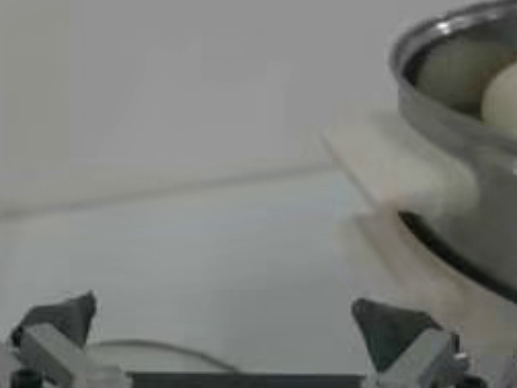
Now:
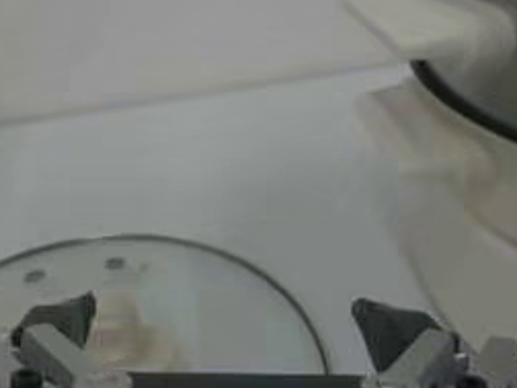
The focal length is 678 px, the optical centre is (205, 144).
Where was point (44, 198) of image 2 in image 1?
[42, 299]
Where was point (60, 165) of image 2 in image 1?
[59, 264]
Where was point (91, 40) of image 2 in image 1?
[90, 138]
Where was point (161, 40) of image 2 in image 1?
[157, 138]
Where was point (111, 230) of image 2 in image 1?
[108, 335]
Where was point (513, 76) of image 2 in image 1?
[481, 226]
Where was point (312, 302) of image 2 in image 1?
out of view
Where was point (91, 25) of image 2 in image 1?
[90, 125]
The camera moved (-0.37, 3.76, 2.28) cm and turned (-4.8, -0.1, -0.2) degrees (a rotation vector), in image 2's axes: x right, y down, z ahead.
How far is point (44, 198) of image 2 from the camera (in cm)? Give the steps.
Same point in image 1: (42, 299)
Lens distortion: small
With the camera's turn undone = (42, 299) rotated by (4.8, 0.1, 0.2) degrees = (45, 240)
Parallax in y = 240 − 198 = 42 px
Pixels from centre = 240 − 144 = 96 px
Depth = (focal length × move down − pixels from centre × move ahead) ÷ parallax = (678 × 3.76 − 96 × 2.28) ÷ 42 = (2549.28 − 218.88) ÷ 42 = 2330.4 ÷ 42 = 55.5 cm
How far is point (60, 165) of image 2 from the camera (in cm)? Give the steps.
Same point in image 1: (59, 264)
Lens distortion: small
With the camera's turn undone = (59, 264) rotated by (4.8, 0.1, 0.2) degrees = (62, 206)
Parallax in y = 206 − 165 = 41 px
Pixels from centre = 206 − 144 = 62 px
Depth = (focal length × move down − pixels from centre × move ahead) ÷ parallax = (678 × 3.76 − 62 × 2.28) ÷ 41 = (2549.28 − 141.36) ÷ 41 = 2407.92 ÷ 41 = 58.7 cm
